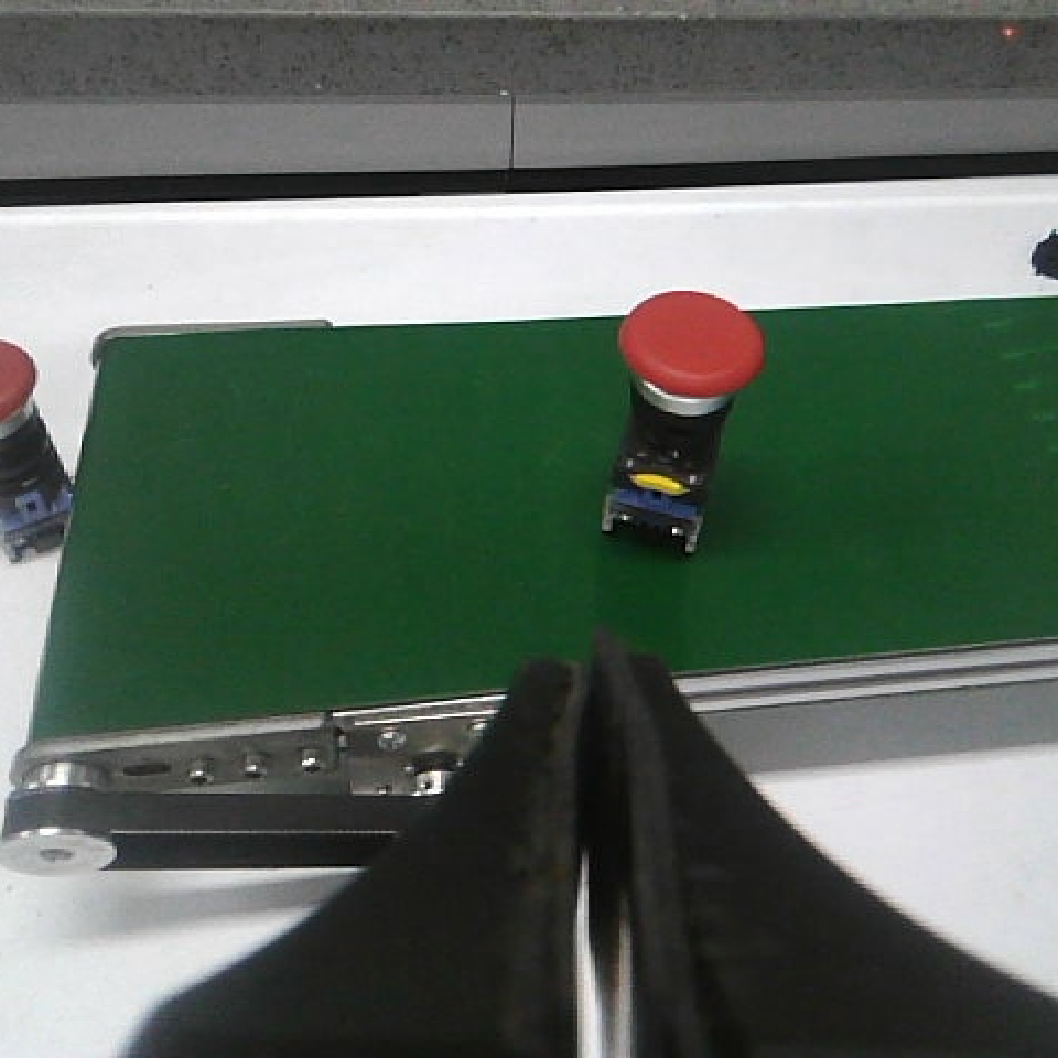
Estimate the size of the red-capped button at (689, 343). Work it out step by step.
Actual size ≈ 3.7 cm
Edge pixels: (620, 343), (763, 343)
Size in the image = 763 − 620 = 143 px
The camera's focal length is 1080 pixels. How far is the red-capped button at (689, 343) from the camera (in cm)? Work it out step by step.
Depth = focal length × actual size ÷ size in the image = 1080 × 3.7 ÷ 143 = 27.9 cm
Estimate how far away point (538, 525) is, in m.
0.337
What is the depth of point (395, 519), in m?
0.335
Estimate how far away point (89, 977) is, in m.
0.309
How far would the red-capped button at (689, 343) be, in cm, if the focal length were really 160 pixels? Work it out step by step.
Depth = focal length × actual size ÷ size in the image = 160 × 3.7 ÷ 143 = 4.1 cm
